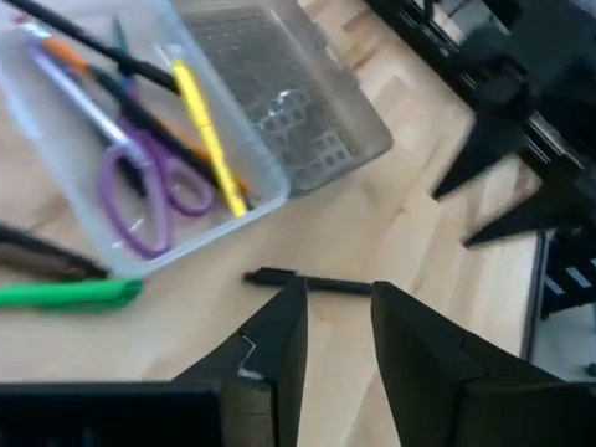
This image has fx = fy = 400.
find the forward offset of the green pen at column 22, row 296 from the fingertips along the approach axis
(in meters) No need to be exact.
Still 0.09 meters.

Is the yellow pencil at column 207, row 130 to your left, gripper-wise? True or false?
True

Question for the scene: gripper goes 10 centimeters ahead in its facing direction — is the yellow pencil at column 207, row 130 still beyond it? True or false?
True

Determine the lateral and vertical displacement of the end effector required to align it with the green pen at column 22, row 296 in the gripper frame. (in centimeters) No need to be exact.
You'd move 16 centimeters left and 5 centimeters down.

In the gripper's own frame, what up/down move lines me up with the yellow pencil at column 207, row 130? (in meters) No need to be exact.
Shift 0.02 meters up.

